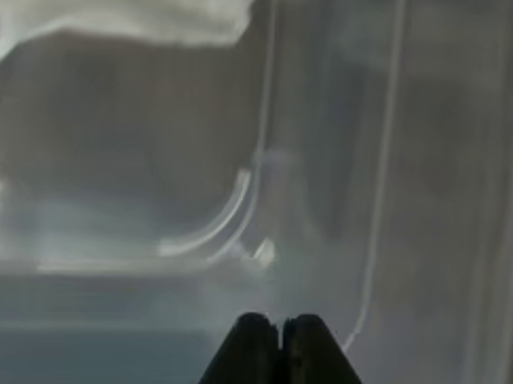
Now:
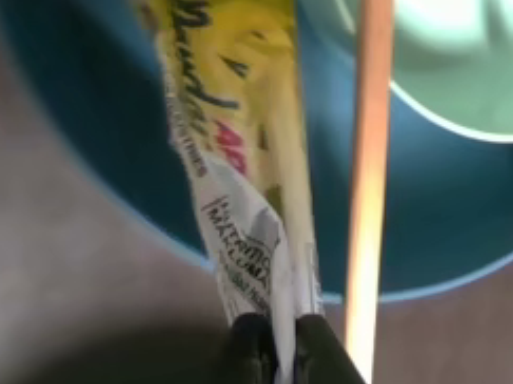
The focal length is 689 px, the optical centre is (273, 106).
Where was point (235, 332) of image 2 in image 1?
on the gripper
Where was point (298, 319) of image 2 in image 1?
on the gripper
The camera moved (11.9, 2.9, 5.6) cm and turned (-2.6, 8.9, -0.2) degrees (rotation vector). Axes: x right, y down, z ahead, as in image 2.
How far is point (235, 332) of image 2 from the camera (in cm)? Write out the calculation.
Same point in image 1: it moves with the camera, so can't triangulate
Estimated depth ≈ 8.5 cm
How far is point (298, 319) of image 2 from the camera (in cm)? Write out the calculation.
Same point in image 1: it moves with the camera, so can't triangulate
Estimated depth ≈ 8.8 cm
